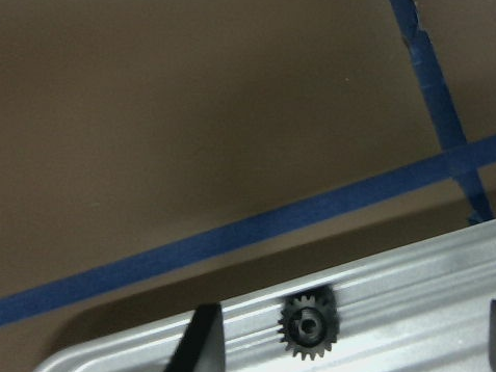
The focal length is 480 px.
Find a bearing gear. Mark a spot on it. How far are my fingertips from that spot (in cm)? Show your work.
Where the fingertips would meet: at (353, 318), depth ≈ 16.0 cm
Bearing gear: at (310, 323), depth ≈ 16.9 cm
Ahead = object depth − fingertip depth = 16.9 − 16.0 = 0.9 cm
Right of the fingertips ≈ -1.5 cm
Down from the fingertips ≈ 0.5 cm
Total distance = √(ahead² + right² + down²) = √(0.9² + (-1.5)² + 0.5²) = 1.8 cm
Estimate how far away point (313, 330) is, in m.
0.17
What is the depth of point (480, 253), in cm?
17.7
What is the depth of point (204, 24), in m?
0.19
